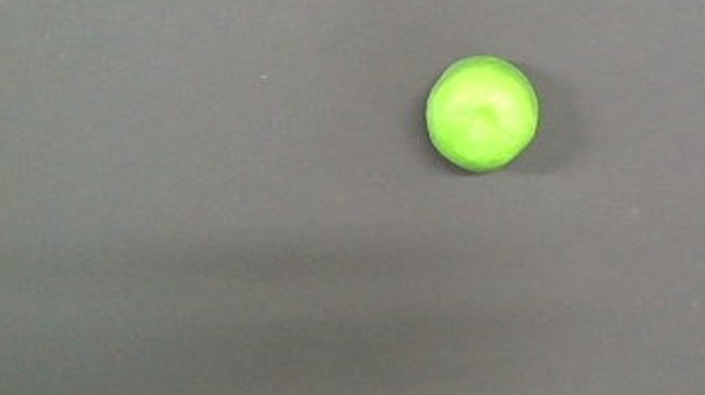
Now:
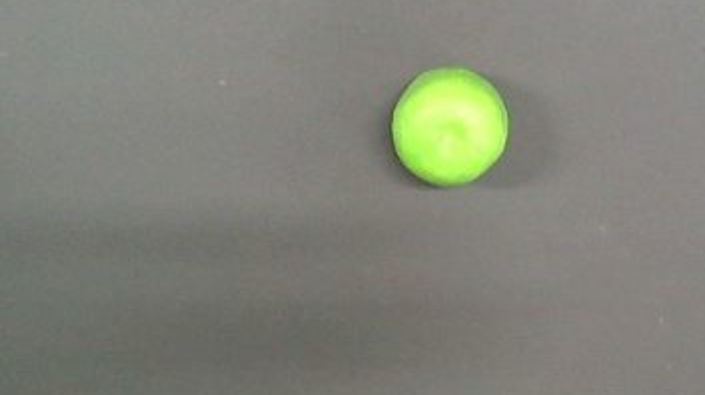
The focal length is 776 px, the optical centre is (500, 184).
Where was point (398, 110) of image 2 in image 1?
[431, 97]
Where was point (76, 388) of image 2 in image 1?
[132, 371]
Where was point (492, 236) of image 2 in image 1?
[525, 220]
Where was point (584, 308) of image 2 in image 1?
[617, 290]
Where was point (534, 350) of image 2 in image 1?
[569, 332]
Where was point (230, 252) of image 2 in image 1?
[274, 239]
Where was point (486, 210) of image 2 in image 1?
[519, 195]
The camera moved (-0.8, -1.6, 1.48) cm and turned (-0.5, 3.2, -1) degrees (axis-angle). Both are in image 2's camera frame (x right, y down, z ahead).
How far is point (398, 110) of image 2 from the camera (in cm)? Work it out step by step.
Same point in image 1: (431, 97)
Lens distortion: small
Without the rotation = (431, 97) rotated by (0.5, -3.2, 1) degrees = (389, 88)
Shift in y = 88 - 110 = -22 px
Pixels from centre = 88 - 184 = -96 px
Depth = (focal length × move down - pixels from centre × move ahead) / shift = (776 × (-1.6) - (-96) × 1.48) / (-22) = (-1241.6 - (-142.08)) / (-22) = -1099.52 / (-22) = 50.0 cm
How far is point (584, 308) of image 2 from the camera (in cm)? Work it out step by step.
Same point in image 1: (617, 290)
Lens distortion: small
Without the rotation = (617, 290) rotated by (0.5, -3.2, 1) degrees = (571, 284)
Shift in y = 284 - 308 = -24 px
Pixels from centre = 284 - 184 = 100 px
Depth = (focal length × move down - pixels from centre × move ahead) / shift = (776 × (-1.6) - 100 × 1.48) / (-24) = (-1241.6 - 148) / (-24) = -1389.6 / (-24) = 57.9 cm
